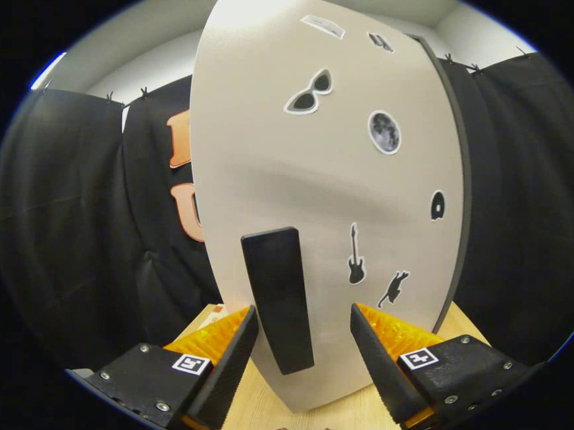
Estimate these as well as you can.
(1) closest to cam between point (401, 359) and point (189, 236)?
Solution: point (401, 359)
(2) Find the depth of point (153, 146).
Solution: roughly 83.0 centimetres
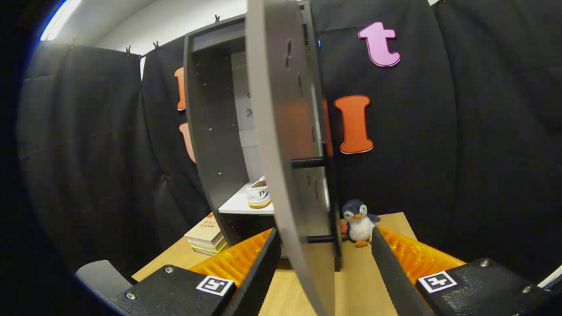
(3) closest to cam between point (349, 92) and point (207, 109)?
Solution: point (207, 109)
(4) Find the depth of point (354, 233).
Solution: roughly 70.4 centimetres
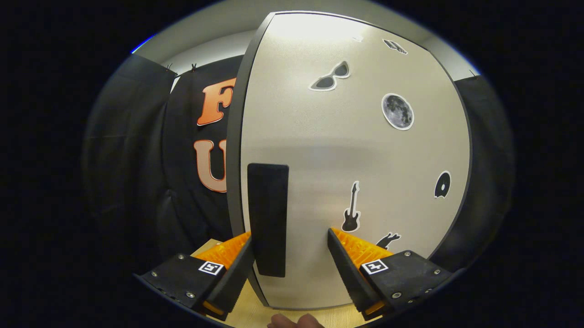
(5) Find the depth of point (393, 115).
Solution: roughly 11.3 centimetres
